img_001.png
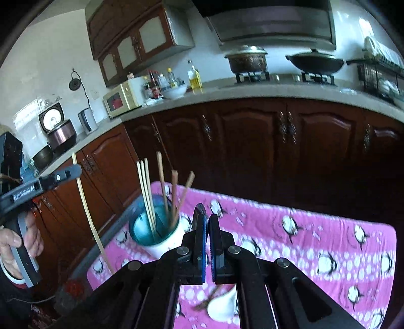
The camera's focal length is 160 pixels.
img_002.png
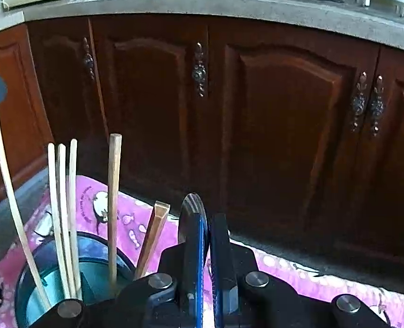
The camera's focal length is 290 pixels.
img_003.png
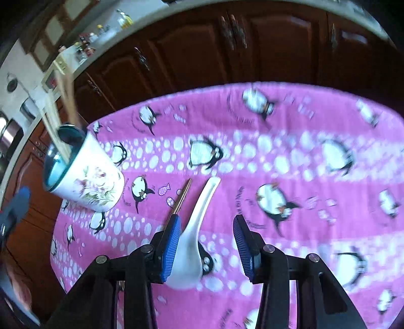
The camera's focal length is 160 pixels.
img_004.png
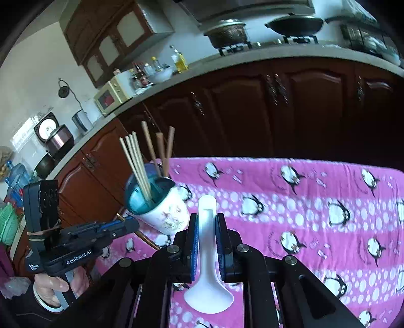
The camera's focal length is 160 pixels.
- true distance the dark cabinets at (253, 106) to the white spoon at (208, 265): 72.3 cm
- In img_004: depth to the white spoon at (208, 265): 11.4 cm
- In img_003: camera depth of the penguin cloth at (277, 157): 18.0 cm
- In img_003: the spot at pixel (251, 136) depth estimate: 19.9 cm
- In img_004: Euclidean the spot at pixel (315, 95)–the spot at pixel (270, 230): 61.0 cm
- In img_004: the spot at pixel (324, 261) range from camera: 17.6 cm
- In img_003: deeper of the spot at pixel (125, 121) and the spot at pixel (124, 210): the spot at pixel (125, 121)
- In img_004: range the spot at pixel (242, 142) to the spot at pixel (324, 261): 75.6 cm
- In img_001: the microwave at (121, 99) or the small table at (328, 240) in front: the small table
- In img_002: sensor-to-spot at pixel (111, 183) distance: 21.3 cm
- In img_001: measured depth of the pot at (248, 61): 60.4 cm
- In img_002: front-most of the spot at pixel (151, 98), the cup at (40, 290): the cup at (40, 290)
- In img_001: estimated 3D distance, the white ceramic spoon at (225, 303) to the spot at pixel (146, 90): 145.7 cm
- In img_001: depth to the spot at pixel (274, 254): 29.3 cm
